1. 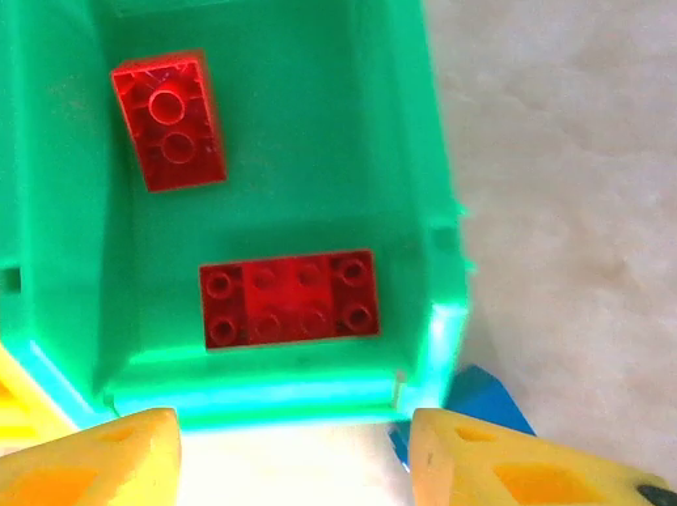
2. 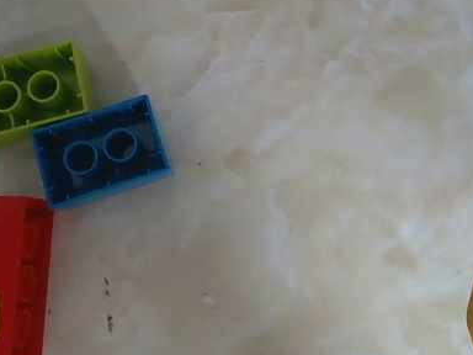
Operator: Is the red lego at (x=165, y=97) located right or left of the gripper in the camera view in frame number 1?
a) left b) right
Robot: a
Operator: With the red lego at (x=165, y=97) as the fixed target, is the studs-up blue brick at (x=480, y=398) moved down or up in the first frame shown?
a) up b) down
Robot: a
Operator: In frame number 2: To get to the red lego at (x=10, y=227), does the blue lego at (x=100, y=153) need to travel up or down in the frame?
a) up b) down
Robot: b
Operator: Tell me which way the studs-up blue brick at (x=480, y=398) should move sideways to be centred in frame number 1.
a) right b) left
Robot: b
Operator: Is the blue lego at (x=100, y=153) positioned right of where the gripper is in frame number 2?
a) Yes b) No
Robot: b
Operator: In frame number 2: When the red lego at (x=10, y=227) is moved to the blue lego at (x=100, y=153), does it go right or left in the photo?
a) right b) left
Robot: a
